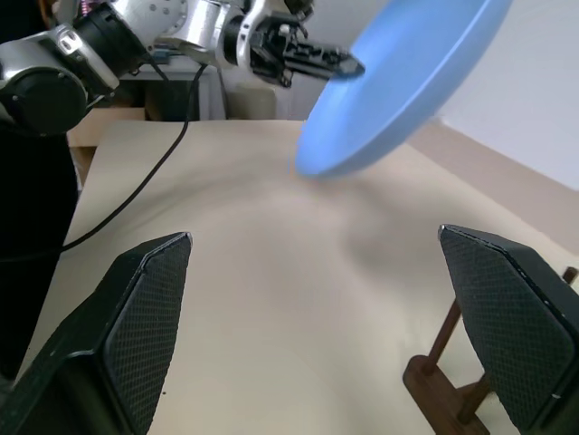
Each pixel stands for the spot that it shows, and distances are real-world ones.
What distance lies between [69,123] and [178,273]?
0.961 feet

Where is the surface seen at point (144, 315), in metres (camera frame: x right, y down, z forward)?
(-0.028, 0.019, 0.069)

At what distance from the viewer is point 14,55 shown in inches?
10.91

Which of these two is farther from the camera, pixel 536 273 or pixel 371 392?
pixel 371 392

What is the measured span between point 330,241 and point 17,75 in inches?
12.51

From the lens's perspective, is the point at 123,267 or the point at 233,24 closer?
the point at 123,267

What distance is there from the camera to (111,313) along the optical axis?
0.200 ft

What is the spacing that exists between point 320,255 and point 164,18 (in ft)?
0.895

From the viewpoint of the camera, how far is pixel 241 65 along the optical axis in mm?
349

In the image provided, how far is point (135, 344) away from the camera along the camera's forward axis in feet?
0.213

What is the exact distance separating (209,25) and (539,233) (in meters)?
0.465

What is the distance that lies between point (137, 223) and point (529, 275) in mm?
391

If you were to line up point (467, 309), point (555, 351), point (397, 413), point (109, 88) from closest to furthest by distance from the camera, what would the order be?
point (555, 351), point (467, 309), point (397, 413), point (109, 88)

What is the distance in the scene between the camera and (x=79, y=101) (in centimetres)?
30.8

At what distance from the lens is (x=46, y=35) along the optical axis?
293mm

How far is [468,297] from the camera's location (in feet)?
0.291

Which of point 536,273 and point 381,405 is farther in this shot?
point 381,405

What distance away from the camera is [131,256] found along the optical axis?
7.7cm

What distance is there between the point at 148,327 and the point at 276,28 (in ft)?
1.088

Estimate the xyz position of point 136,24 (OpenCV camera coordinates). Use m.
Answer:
(-0.134, -0.173, 0.316)

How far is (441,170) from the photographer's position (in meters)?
0.619

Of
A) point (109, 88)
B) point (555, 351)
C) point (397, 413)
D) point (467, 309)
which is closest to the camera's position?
point (555, 351)

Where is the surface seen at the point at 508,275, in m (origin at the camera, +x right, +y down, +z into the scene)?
(0.045, 0.012, 0.072)
